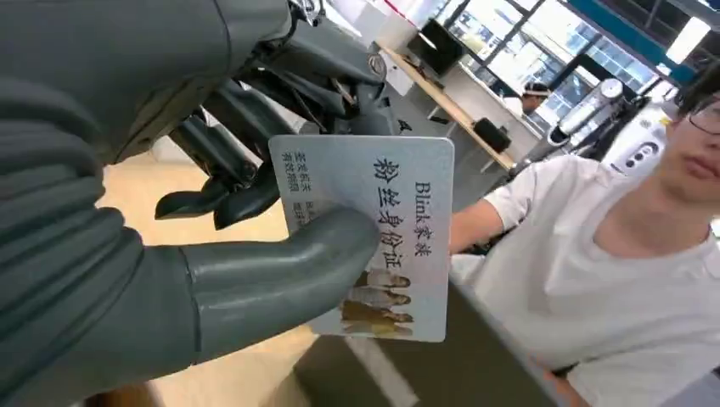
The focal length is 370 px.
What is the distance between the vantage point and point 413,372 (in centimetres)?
23.9

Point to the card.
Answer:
(416, 229)

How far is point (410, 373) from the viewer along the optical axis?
0.242 m

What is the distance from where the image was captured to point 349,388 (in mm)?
301

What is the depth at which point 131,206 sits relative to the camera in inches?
15.24
